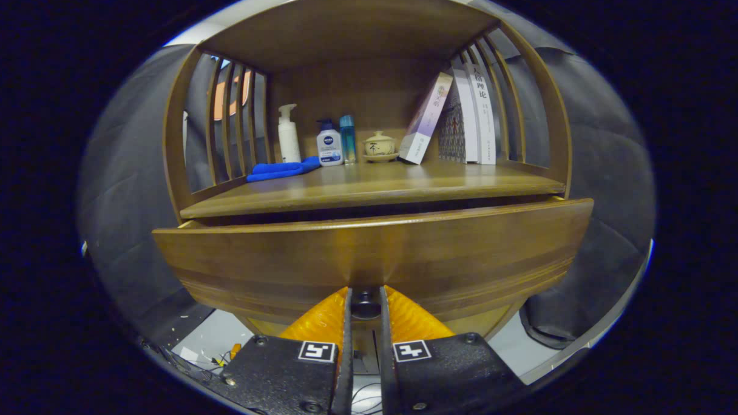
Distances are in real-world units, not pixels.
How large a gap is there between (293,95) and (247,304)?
22.17 inches

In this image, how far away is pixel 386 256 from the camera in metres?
0.132

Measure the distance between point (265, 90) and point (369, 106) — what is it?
1.011 ft

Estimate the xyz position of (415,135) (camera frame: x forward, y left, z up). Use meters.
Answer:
(0.331, -0.086, 0.153)

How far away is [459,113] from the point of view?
1.029 feet

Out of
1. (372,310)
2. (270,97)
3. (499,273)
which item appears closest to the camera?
(372,310)

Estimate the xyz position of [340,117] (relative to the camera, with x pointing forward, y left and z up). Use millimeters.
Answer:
(459, 73, 272)

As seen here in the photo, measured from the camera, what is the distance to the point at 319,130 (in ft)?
1.550

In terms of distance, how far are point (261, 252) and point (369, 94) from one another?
494 mm

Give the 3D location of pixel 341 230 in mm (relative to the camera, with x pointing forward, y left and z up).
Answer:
(126, 18, -17)

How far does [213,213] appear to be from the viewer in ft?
0.559

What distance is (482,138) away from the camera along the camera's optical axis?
1.028ft

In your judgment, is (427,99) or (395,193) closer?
(395,193)

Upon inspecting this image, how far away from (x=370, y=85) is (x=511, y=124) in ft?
1.205

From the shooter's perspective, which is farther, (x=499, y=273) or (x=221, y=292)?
(x=221, y=292)

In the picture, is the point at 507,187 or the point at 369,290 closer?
the point at 369,290

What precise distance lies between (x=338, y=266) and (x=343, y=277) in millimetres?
13

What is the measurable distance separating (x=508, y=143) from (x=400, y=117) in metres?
0.285

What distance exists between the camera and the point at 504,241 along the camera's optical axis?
12.8cm

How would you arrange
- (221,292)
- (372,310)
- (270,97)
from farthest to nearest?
1. (270,97)
2. (221,292)
3. (372,310)

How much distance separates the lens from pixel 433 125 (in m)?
0.320

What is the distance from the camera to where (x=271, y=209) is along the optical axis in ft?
0.569

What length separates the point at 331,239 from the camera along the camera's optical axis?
0.129m
